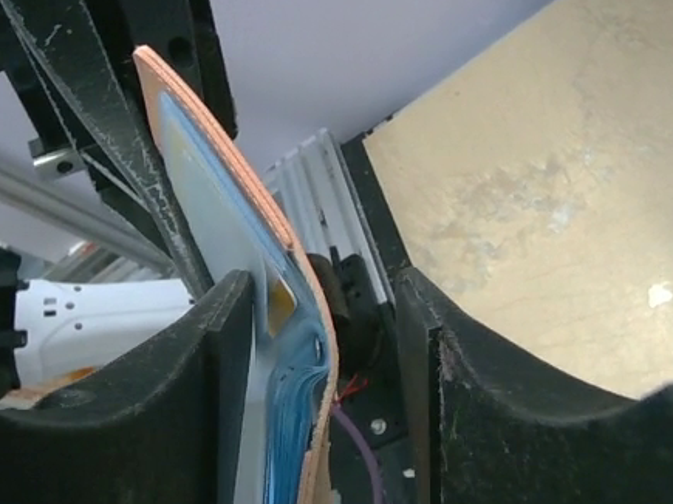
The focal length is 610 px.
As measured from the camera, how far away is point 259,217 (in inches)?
5.37

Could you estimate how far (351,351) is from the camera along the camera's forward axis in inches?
22.75

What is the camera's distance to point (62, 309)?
44.2 cm

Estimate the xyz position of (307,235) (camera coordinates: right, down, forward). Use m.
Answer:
(-0.036, -0.020, 0.732)

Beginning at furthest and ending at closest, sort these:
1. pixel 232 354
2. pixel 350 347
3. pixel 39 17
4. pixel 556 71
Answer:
pixel 556 71, pixel 350 347, pixel 39 17, pixel 232 354

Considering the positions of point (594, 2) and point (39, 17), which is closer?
point (39, 17)

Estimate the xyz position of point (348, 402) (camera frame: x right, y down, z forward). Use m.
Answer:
(0.012, 0.147, 0.603)

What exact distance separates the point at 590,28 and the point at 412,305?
0.60m

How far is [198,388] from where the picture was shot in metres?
0.08

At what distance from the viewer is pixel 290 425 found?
5.51 inches

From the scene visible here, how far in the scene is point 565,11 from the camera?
2.077 feet

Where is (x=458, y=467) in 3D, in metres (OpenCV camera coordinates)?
(0.015, 0.026, 0.075)

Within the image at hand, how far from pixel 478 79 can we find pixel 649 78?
0.585 ft

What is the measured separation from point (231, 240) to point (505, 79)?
567 millimetres

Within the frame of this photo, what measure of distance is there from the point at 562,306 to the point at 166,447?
0.50 metres

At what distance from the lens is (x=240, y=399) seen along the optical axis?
122 millimetres

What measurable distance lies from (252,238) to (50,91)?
0.10m

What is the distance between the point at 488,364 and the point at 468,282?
0.51 meters

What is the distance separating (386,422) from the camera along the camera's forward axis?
0.57 meters

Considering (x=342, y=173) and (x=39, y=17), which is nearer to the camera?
(x=39, y=17)

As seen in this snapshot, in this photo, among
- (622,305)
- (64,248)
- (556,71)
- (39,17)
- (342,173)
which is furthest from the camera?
(64,248)

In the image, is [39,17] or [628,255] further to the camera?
[628,255]

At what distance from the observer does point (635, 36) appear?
0.57 meters
